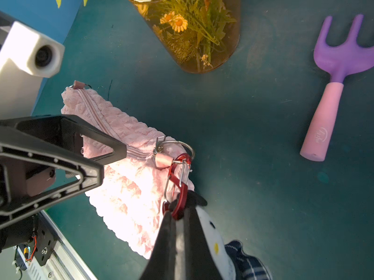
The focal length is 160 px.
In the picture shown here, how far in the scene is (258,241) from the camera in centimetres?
24.5

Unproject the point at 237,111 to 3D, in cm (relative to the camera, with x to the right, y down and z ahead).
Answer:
(8.8, -4.8, 28.7)

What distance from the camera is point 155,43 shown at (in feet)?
1.254

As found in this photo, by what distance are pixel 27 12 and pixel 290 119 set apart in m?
0.784

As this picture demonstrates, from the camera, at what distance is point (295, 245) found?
23.1 cm

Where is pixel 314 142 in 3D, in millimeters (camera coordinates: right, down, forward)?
(167, 2, 226)

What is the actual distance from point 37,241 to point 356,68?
2.288ft

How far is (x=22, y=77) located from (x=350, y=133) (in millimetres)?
375

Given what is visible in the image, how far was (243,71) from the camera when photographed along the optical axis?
296 millimetres

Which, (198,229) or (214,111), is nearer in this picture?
(198,229)

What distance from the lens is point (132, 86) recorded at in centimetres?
38.3

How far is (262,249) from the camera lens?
0.791ft

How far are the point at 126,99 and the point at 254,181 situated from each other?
32.7 centimetres

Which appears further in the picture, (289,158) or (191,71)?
(191,71)

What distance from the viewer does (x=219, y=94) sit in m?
0.303

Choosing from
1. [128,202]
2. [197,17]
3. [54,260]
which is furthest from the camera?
[54,260]

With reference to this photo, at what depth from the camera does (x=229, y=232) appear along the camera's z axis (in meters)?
0.258

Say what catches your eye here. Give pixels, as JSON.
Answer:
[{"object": "decoration", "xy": [211, 234]}, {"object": "bag", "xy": [132, 194]}]
